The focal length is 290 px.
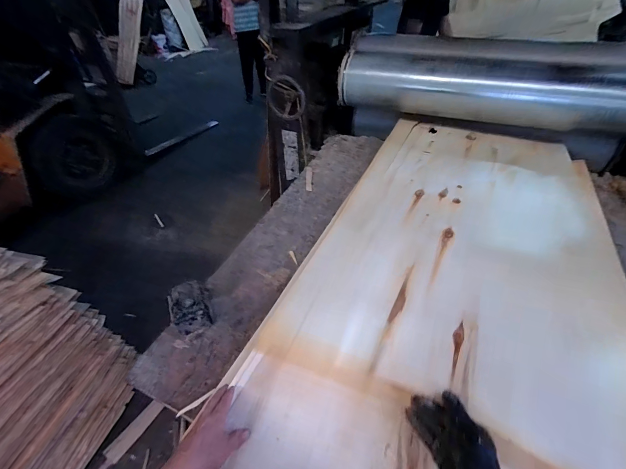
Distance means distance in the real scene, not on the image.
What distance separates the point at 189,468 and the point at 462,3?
2975mm

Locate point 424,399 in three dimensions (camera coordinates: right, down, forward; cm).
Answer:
(15.9, 23.6, 41.6)

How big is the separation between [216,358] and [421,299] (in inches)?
17.52

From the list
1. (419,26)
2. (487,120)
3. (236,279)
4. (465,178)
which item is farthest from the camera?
(419,26)

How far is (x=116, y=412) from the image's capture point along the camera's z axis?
3.761 feet

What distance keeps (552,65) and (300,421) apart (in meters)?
1.26

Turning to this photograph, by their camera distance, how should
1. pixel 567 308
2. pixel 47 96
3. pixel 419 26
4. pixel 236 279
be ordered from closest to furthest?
pixel 567 308, pixel 236 279, pixel 419 26, pixel 47 96

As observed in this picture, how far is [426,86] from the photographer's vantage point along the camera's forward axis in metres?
1.06

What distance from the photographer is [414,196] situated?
854 mm

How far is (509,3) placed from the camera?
2.00m

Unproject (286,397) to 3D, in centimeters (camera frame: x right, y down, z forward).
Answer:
(-4.3, 26.5, 47.3)

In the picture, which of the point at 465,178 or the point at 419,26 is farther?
the point at 419,26

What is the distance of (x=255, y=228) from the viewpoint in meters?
0.90

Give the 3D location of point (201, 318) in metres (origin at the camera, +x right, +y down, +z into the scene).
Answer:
(-0.250, 0.188, 0.654)

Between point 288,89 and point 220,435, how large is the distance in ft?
3.42

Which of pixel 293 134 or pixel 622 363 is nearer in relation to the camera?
pixel 622 363

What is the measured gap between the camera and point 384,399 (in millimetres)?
442

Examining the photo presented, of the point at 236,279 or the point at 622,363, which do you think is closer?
the point at 622,363

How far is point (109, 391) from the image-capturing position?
3.633ft

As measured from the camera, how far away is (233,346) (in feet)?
2.13

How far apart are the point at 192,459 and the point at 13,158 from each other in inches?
95.61

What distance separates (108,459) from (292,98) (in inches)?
61.03

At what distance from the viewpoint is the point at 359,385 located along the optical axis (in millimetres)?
455
